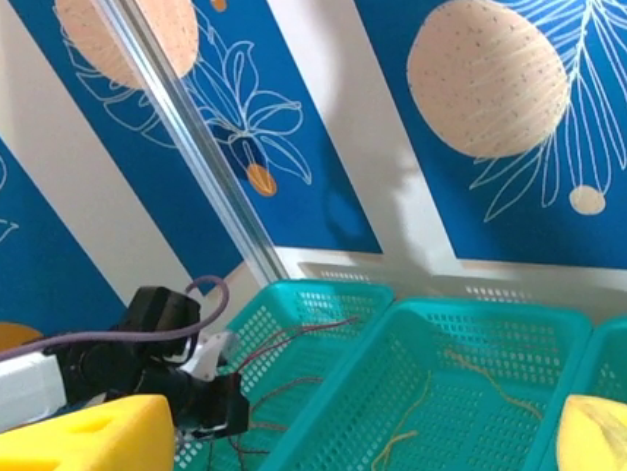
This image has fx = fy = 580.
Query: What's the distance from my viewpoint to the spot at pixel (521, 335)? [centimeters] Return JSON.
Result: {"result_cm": 64.3}
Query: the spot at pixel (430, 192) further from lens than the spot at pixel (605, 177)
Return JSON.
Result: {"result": true}
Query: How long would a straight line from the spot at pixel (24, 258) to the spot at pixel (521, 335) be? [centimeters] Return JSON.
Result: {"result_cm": 63.6}
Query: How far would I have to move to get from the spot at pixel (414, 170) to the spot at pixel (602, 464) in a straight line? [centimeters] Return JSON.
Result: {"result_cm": 62.5}
